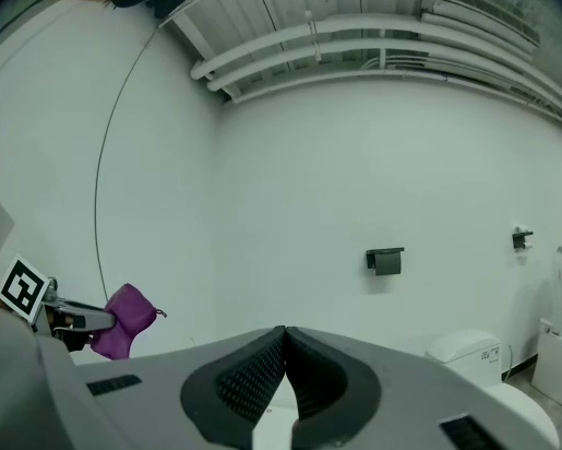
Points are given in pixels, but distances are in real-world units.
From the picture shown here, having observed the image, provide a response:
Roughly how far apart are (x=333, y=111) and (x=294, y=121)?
1.030ft

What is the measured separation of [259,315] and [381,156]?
131.1 cm

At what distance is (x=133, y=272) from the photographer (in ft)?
2.096

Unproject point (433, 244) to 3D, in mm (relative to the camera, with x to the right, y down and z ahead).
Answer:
(888, 86, 747)

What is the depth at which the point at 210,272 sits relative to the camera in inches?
45.69

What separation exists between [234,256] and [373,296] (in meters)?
0.930

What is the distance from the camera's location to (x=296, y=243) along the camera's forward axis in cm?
100.1

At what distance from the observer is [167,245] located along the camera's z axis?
2.853 feet

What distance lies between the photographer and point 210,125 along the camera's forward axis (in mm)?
1377

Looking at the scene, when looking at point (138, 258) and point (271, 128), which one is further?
point (271, 128)

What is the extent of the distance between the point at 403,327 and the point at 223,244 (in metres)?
1.293

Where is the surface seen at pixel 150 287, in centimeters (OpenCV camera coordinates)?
(-70.4, 31.6, 70.5)

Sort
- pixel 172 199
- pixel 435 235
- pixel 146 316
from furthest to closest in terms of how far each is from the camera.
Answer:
pixel 172 199 > pixel 435 235 > pixel 146 316

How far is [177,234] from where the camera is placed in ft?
3.118

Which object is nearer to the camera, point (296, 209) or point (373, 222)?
point (373, 222)

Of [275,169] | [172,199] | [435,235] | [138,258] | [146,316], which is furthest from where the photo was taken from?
[275,169]

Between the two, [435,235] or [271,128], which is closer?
[435,235]

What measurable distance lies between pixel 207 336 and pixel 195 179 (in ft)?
3.846

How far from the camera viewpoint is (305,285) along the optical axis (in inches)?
36.50

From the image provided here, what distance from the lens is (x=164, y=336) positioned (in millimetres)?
688

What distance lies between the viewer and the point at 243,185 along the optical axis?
1222mm

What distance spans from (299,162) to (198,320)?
1301 mm

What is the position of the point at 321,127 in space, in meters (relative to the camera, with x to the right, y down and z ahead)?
(0.294, -0.733, 1.139)
